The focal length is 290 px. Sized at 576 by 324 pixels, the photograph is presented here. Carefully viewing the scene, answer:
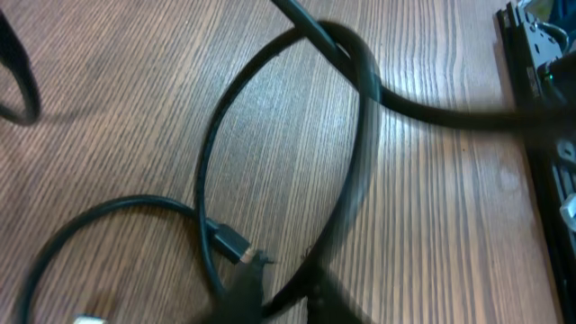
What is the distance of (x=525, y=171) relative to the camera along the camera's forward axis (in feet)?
0.991

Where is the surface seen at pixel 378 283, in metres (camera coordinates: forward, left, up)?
(0.196, -0.060, -0.081)

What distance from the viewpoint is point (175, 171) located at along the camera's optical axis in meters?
0.170

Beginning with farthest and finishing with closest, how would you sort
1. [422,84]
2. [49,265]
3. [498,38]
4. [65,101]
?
[498,38] > [422,84] > [65,101] > [49,265]

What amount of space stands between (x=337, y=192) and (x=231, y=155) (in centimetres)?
7.8

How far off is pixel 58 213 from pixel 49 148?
3.5 centimetres

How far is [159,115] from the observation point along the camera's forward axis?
17.8 cm

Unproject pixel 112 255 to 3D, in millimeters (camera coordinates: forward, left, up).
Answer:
(145, 89, -46)

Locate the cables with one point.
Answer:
[362,143]

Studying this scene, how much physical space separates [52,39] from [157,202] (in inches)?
4.55

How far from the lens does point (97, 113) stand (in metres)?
0.165

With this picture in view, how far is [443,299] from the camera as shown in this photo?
21.1 cm

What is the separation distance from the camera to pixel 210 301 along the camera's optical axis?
0.507 ft

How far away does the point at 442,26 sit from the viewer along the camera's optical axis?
1.103ft

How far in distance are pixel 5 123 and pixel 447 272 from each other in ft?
0.963

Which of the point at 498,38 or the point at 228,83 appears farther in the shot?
the point at 498,38

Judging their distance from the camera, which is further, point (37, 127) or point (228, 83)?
point (228, 83)

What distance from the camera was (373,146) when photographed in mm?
232
